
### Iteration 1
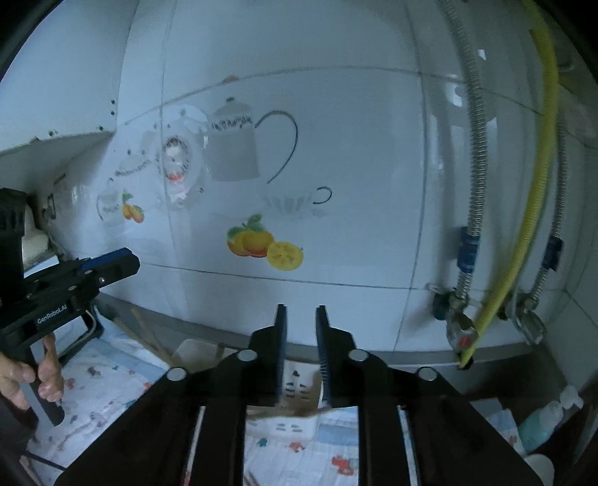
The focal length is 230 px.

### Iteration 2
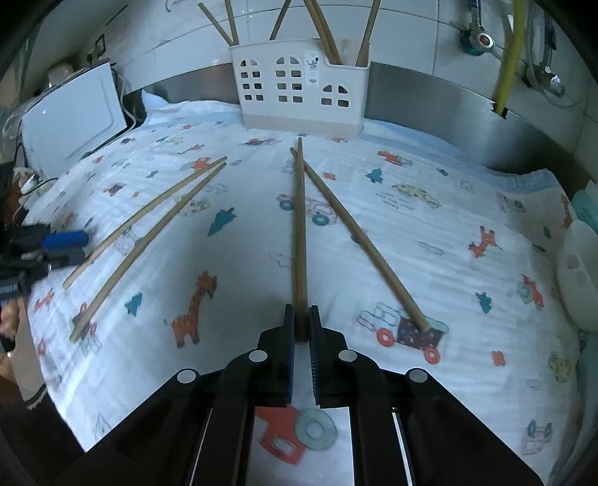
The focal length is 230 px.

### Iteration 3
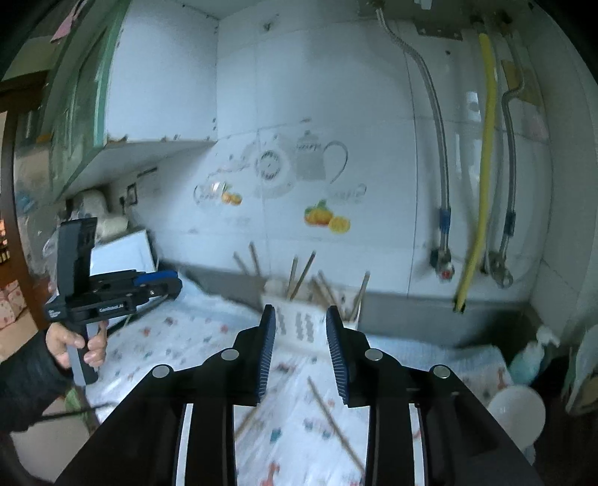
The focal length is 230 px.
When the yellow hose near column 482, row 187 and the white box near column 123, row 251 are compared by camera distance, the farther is the white box.
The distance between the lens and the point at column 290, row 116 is 16.5 inches.
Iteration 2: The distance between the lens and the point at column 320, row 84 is 9.1 inches.
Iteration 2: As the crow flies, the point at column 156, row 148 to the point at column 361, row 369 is 16.4 inches.
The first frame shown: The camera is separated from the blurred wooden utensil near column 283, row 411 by 8.5 inches.
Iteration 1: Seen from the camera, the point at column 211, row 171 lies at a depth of 10.0 inches.
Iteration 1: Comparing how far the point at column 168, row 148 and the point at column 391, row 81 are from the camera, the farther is the point at column 168, row 148.
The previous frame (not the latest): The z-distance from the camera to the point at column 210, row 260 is 6.1 inches.
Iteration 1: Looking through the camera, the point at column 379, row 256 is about 9.8 inches away.
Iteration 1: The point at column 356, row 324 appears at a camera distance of 11.4 inches.
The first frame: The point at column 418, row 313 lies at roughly 10.4 inches from the camera.
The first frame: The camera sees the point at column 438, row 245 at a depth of 8.9 inches.
